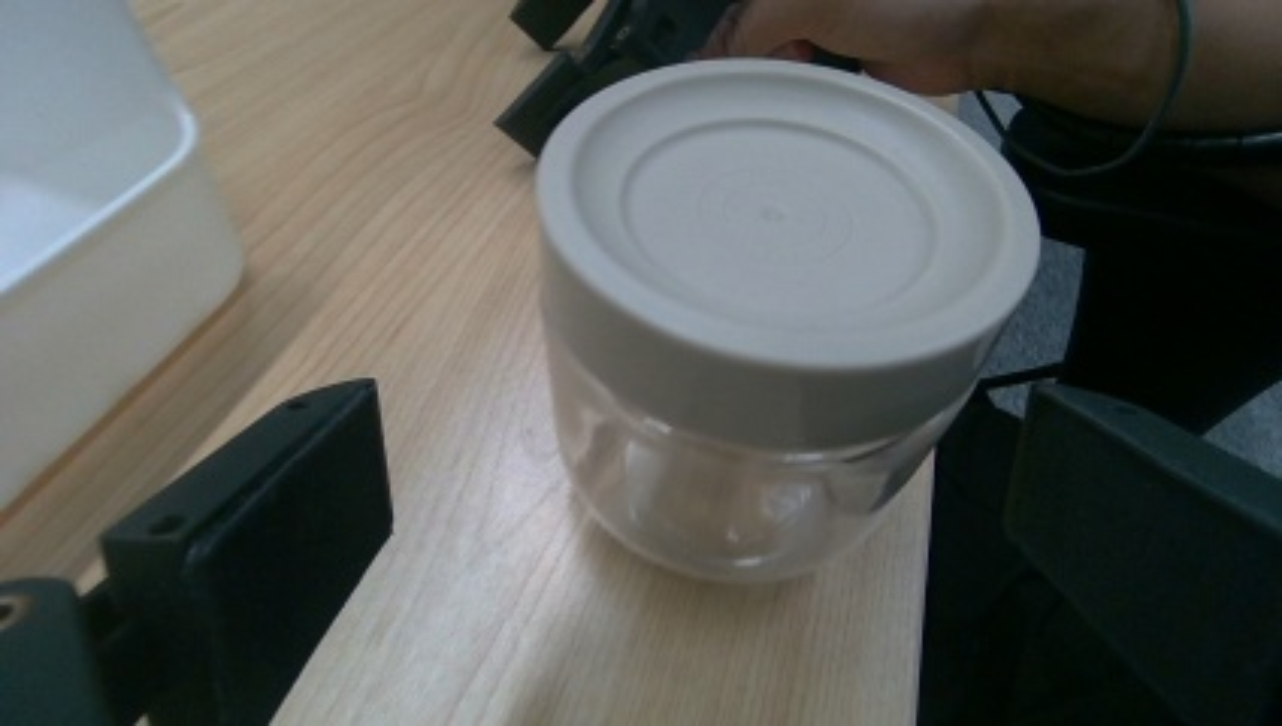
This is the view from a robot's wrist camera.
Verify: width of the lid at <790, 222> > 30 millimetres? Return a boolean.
True
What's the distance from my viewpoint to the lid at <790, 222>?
Approx. 109 millimetres
